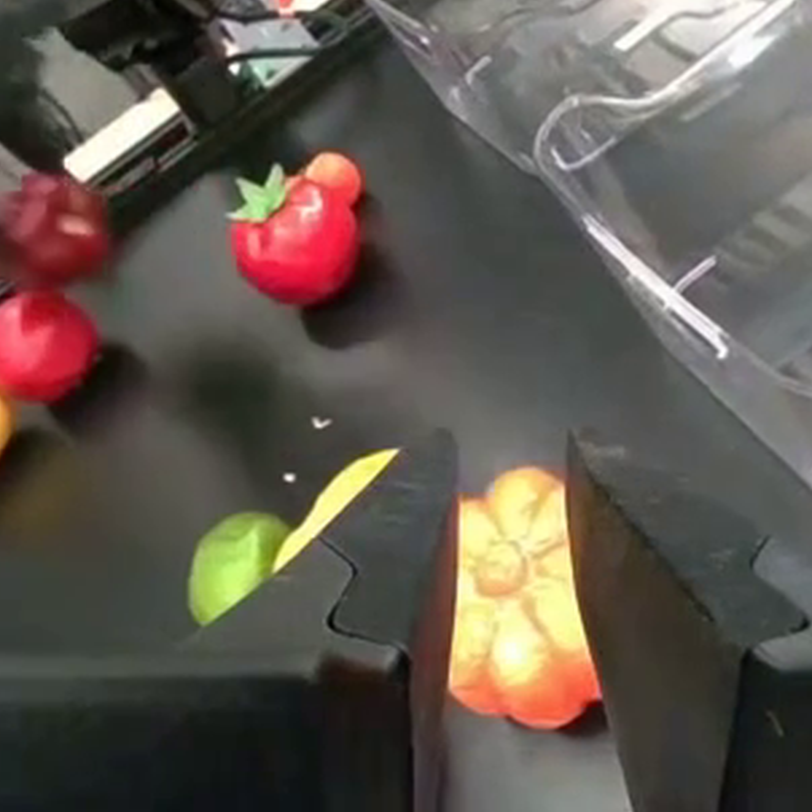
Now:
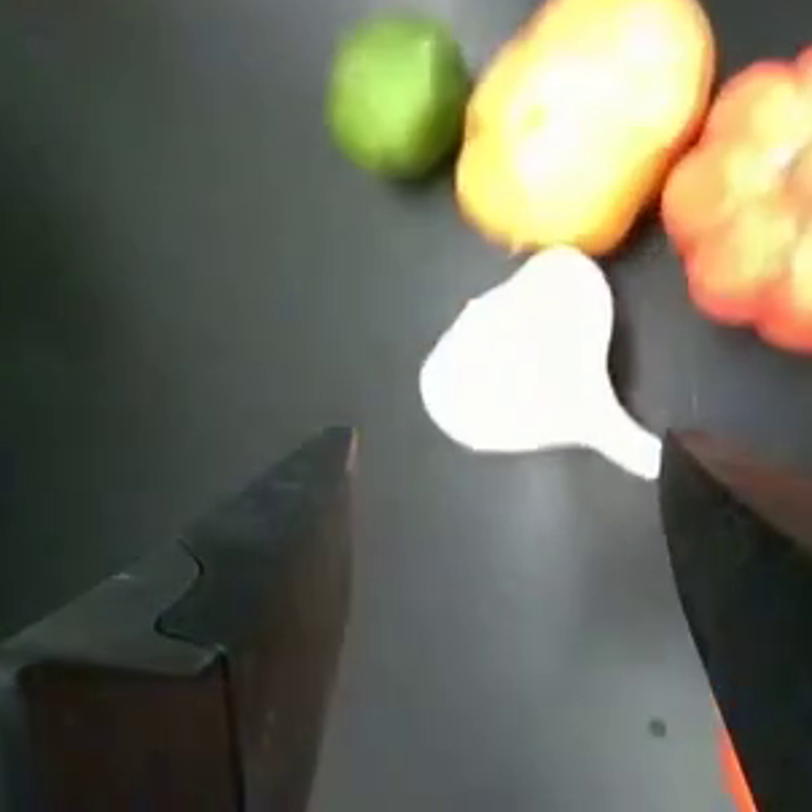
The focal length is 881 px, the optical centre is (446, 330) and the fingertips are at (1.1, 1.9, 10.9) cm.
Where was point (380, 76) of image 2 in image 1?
[219, 557]
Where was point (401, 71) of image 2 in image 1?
[235, 551]
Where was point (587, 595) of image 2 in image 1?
out of view
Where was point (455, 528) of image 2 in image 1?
out of view
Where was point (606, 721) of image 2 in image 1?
out of view
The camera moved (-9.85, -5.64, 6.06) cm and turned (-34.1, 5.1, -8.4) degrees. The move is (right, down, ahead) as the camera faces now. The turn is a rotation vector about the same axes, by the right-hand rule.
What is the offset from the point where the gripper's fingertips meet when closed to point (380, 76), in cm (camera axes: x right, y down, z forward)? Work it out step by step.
Same point in image 1: (219, 557)
Lens distortion: small
Without the rotation = (219, 557) rotated by (34.1, -5.1, 8.4) degrees = (128, -30)
Shift in x = 128 − 380 = -252 px
Pixels from centre = 128 − 446 = -318 px
Depth = (focal length × move right − pixels from centre × move ahead) / shift = (881 × (-9.85) − (-318) × 6.06) / (-252) = (-8677.85 − (-1927.08)) / (-252) = -6750.77 / (-252) = 26.8 cm
Right of the camera = (x − centre x) × depth / focal length = (380 − 446) × 26.8 / 881 = -2.0 cm
Down from the camera = (y − centre y) × depth / focal length = (76 − 330) × 26.8 / 881 = -7.7 cm
Offset = (right, down, depth) − fingertips = (-2.0, -7.7, 26.8) − (1.1, 1.9, 10.9) = (-3.1, -9.6, 15.9) cm
Would the fingertips close on that exact spot? no
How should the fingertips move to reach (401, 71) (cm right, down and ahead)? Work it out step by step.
Same point in image 1: (235, 551)
Lens distortion: small
Without the rotation = (235, 551) rotated by (34.1, -5.1, 8.4) degrees = (146, -34)
Shift in x = 146 − 401 = -255 px
Pixels from centre = 146 − 446 = -300 px
Depth = (focal length × move right − pixels from centre × move ahead) / shift = (881 × (-9.85) − (-300) × 6.06) / (-255) = (-8677.85 − (-1818)) / (-255) = -6859.85 / (-255) = 26.9 cm
Right of the camera = (x − centre x) × depth / focal length = (401 − 446) × 26.9 / 881 = -1.4 cm
Down from the camera = (y − centre y) × depth / focal length = (71 − 330) × 26.9 / 881 = -7.9 cm
Offset = (right, down, depth) − fingertips = (-1.4, -7.9, 26.9) − (1.1, 1.9, 10.9) = (-2.5, -9.8, 16.0) cm
Would the fingertips close on that exact spot? no
